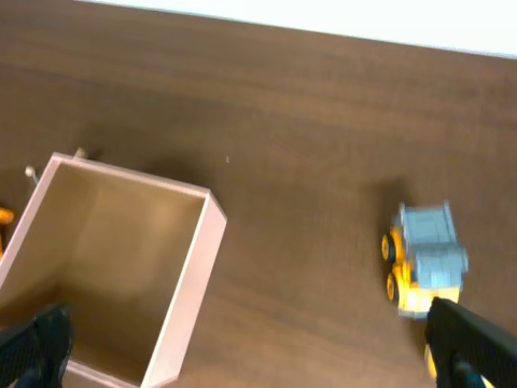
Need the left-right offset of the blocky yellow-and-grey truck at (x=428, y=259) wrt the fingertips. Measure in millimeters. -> right: 169 millimeters
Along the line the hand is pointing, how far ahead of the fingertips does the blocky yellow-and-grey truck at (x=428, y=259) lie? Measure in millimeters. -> 192 millimeters
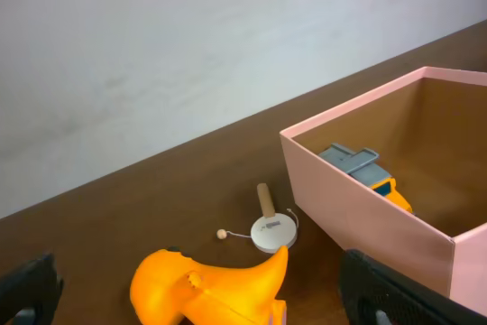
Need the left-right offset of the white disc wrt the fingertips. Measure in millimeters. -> right: 80 millimeters
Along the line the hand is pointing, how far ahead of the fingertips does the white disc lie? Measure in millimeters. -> 185 millimeters
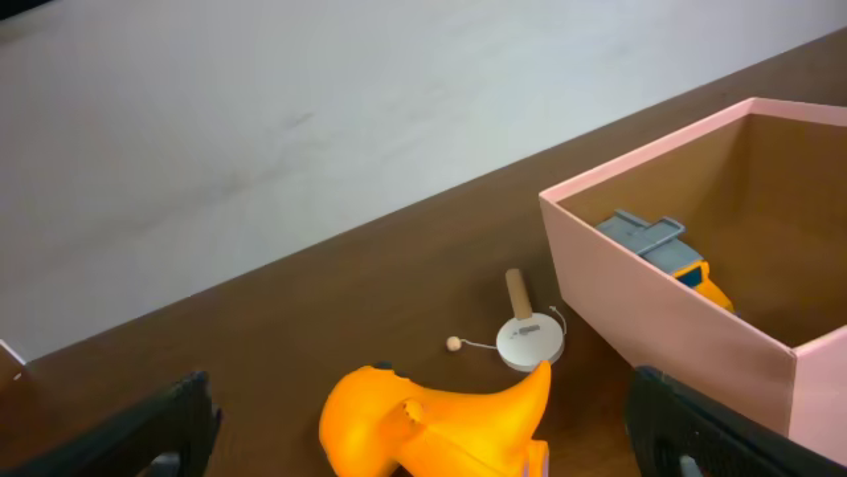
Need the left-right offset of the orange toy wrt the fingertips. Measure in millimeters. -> right: 7 millimeters
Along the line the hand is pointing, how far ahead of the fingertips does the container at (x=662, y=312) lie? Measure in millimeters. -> 113 millimeters
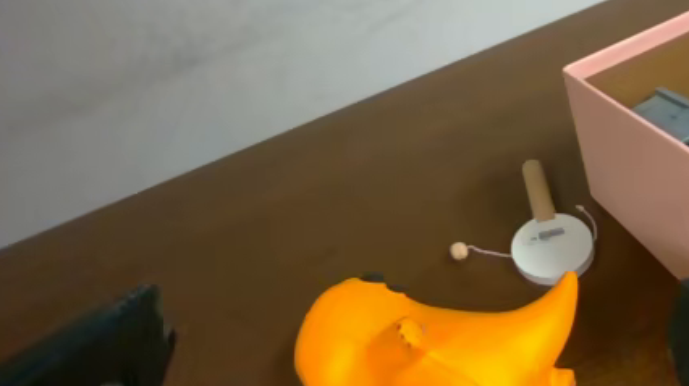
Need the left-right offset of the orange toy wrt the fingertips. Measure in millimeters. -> right: 7 millimeters
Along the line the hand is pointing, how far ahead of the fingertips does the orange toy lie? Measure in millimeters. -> 96 millimeters
